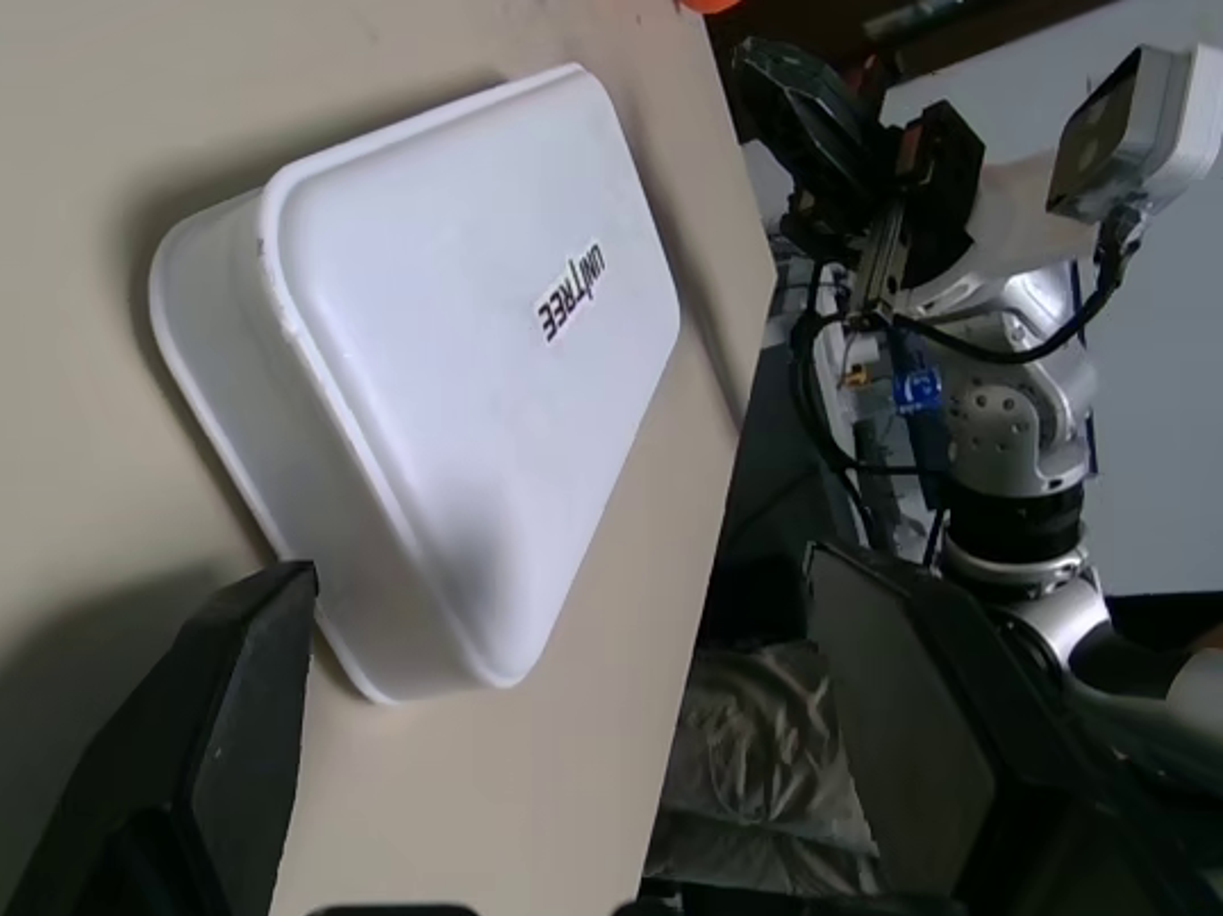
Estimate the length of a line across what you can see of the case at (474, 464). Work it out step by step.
Actual span ≈ 9.6 cm
Edges: (352, 139), (543, 645)
Span in the image = √((543 - 352)² + (645 - 139)²) = 541 px
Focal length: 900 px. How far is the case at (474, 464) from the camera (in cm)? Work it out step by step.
Depth = focal length × actual span / span in the image = 900 × 9.6 / 541 = 16.0 cm
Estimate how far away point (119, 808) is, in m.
0.077
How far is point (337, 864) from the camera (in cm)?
15.9
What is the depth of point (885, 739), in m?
0.103
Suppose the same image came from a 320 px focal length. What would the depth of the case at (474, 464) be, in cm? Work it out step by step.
Depth = focal length × actual span / span in the image = 320 × 9.6 / 541 = 5.7 cm
